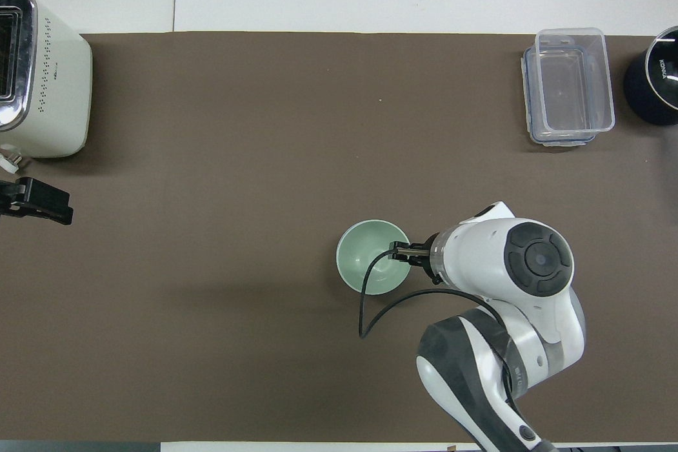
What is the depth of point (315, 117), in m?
0.881
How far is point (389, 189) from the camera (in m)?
0.869
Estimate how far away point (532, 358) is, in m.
0.434
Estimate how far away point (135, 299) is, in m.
0.839
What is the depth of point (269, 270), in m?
0.845
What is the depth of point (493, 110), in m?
0.885
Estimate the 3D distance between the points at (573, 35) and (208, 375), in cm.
97.6
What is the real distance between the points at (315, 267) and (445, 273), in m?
0.368
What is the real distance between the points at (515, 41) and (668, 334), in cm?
64.1
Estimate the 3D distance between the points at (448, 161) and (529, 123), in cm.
17.4
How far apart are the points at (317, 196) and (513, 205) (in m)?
0.384
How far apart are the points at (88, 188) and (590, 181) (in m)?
0.991
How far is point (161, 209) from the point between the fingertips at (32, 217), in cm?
31.3
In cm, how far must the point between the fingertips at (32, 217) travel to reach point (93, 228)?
32.9
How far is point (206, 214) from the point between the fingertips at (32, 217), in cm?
33.7
